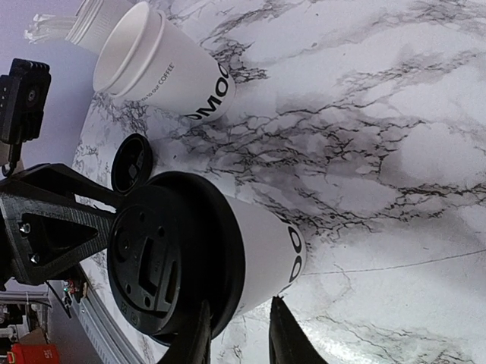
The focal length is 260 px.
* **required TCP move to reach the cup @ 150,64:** 0.066 metres left, 0.088 metres up, 0.139 metres forward.
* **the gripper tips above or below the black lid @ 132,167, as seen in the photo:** Below.
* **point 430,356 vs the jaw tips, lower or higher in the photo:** Lower.
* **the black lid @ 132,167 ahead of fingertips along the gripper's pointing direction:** 0.268 metres.
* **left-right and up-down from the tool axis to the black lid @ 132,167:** 0.150 metres left, 0.052 metres down.
